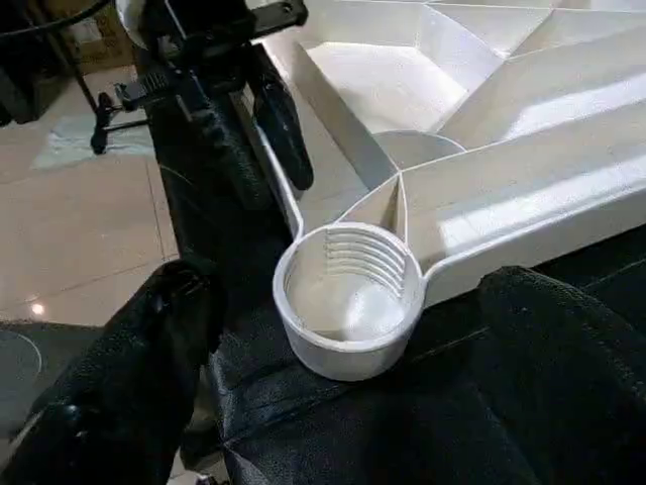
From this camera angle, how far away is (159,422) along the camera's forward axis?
0.207 feet

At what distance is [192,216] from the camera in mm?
248

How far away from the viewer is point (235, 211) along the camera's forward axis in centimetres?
25.4

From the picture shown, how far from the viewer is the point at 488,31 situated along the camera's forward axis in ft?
1.30

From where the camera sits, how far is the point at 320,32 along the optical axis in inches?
15.01

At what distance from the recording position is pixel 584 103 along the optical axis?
312 millimetres

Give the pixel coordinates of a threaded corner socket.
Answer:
(348, 294)

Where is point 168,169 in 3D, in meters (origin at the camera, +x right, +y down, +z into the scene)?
(-0.106, -0.052, 0.273)

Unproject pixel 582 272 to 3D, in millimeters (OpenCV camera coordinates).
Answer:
(149, 16, 225)

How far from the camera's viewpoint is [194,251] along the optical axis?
23.1cm

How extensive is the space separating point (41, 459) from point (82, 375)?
0.01 meters

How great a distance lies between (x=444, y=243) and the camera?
8.25 inches

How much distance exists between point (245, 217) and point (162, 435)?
195mm
